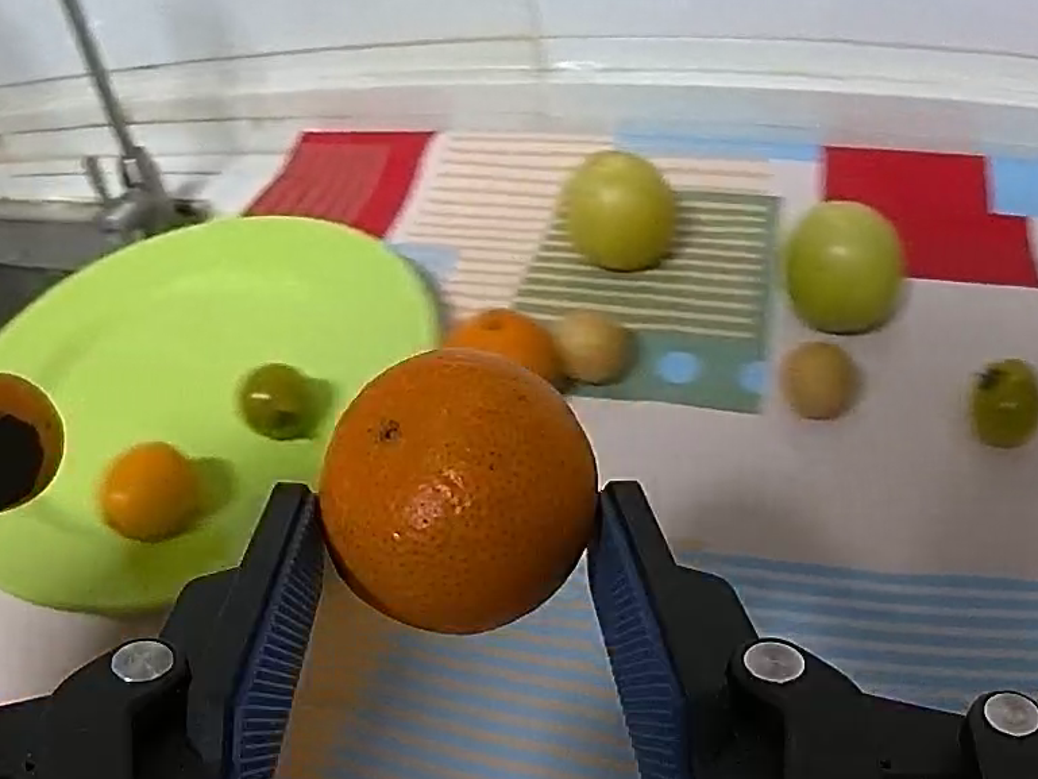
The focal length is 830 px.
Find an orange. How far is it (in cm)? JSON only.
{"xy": [460, 486], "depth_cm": 10.3}
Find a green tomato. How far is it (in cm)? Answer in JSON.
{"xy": [844, 261], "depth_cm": 27.8}
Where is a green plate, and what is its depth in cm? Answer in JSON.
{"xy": [146, 340], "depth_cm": 36.2}
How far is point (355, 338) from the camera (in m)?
0.330
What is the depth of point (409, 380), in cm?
11.5
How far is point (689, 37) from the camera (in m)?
0.392
